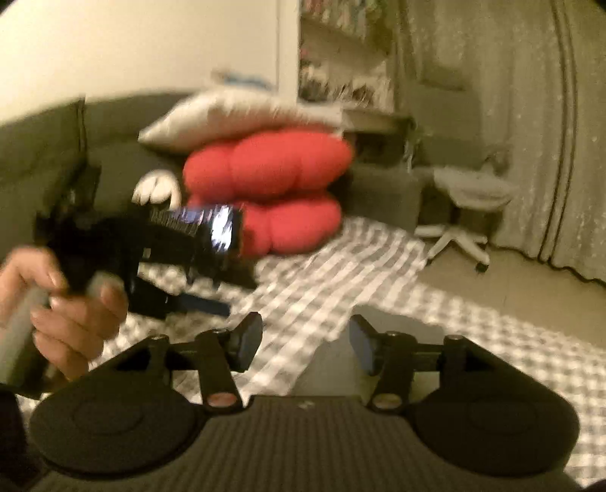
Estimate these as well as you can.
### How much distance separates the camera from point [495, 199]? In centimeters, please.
109.4 centimetres

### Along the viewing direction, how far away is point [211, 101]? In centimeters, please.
42.8 centimetres

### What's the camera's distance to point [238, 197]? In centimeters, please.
52.3 centimetres

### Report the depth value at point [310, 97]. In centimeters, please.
130.4 centimetres

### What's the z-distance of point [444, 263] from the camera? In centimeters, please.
133.7 centimetres

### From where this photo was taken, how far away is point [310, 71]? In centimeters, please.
121.2 centimetres

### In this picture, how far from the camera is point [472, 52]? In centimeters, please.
118.3 centimetres

